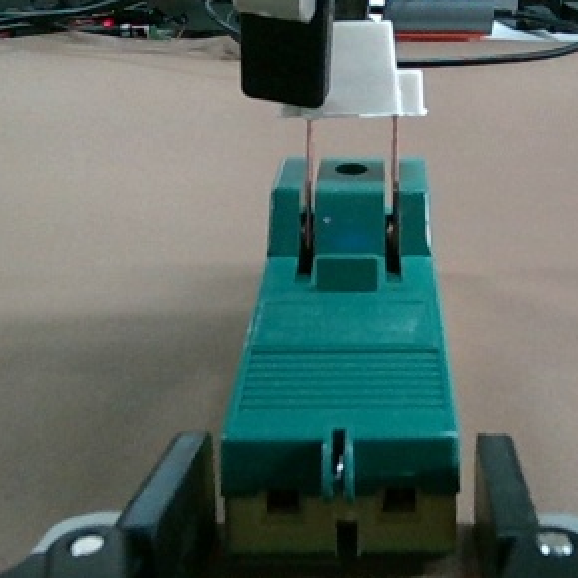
Estimate the narrow green block's real width, not how big it looks in the image. approximately 43 mm
Camera-wise, the narrow green block or the white lever, which is closer? the narrow green block
